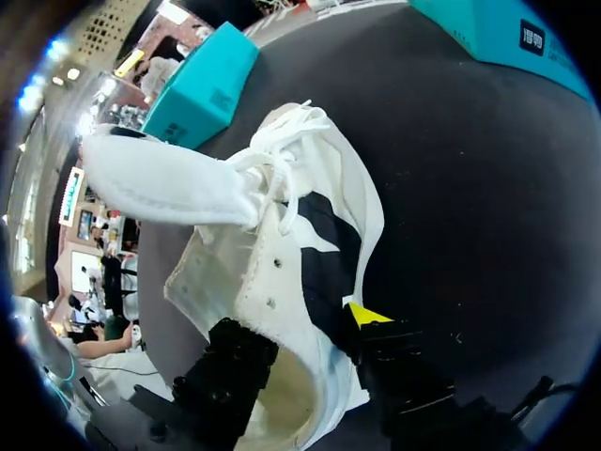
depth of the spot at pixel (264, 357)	6.6 cm.
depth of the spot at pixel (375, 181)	16.2 cm.
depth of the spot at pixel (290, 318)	7.2 cm.
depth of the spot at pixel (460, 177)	12.6 cm.
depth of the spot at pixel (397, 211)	14.9 cm.
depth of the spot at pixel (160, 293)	35.6 cm.
